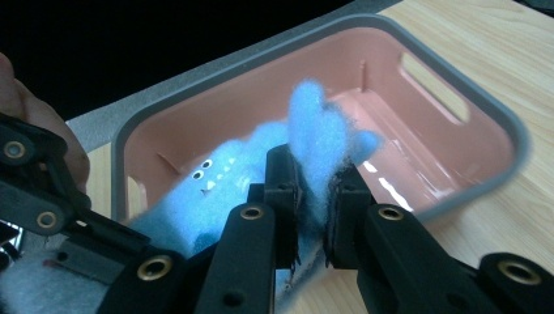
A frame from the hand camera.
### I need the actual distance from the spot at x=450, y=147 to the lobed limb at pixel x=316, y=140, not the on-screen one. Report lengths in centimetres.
18.4 centimetres.

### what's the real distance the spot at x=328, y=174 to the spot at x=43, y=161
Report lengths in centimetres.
9.1 centimetres.

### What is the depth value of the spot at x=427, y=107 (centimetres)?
23.8 centimetres.

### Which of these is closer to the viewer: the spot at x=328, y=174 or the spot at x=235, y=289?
The spot at x=235, y=289.

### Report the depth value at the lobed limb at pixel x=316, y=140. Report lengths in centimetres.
9.7 centimetres.

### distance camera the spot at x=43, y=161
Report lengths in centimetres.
9.0 centimetres.

